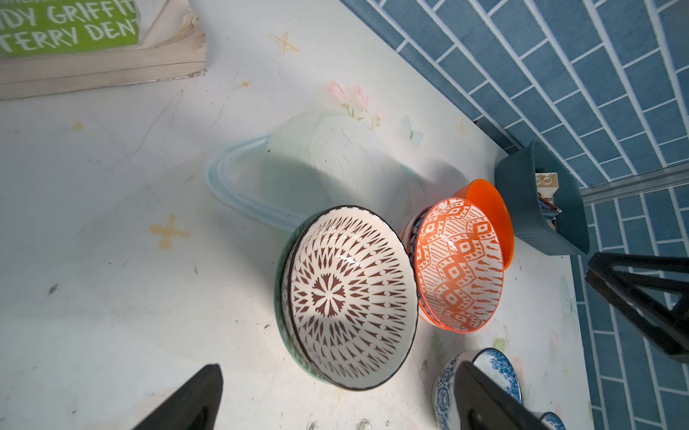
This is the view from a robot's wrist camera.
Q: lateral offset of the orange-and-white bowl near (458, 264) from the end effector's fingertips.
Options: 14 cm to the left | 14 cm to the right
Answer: 14 cm to the right
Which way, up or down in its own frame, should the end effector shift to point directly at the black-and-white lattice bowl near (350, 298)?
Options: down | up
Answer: down
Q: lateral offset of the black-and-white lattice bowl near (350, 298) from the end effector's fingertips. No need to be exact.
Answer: 1 cm to the right
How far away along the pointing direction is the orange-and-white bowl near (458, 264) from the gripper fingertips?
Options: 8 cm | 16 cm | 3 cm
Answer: 16 cm
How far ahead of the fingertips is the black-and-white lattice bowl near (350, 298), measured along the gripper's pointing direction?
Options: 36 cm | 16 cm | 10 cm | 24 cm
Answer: 10 cm
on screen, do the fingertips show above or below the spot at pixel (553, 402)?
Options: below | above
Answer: above
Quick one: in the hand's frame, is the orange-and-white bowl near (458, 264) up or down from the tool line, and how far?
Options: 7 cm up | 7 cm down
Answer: 7 cm down
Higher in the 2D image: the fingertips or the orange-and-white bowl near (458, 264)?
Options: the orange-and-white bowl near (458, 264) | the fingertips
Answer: the orange-and-white bowl near (458, 264)
